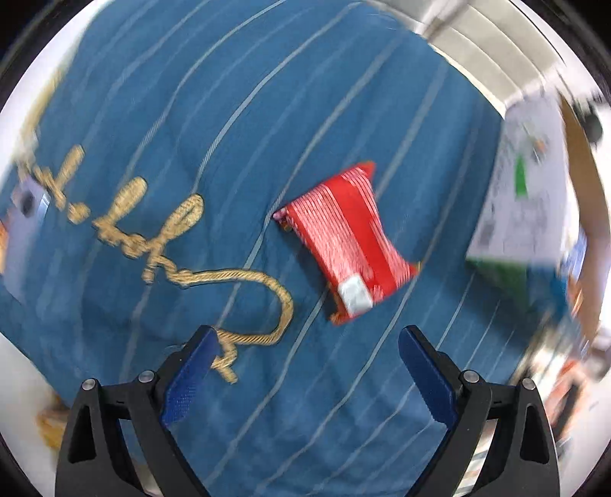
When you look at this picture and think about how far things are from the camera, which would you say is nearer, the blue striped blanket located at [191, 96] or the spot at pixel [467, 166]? the blue striped blanket located at [191, 96]
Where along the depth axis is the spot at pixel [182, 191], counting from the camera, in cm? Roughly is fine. 15 cm
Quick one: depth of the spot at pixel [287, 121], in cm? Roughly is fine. 16 cm
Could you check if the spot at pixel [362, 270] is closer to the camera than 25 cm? yes
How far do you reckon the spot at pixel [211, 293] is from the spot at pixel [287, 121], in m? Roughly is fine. 0.14 m
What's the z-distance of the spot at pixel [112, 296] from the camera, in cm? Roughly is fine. 15 cm
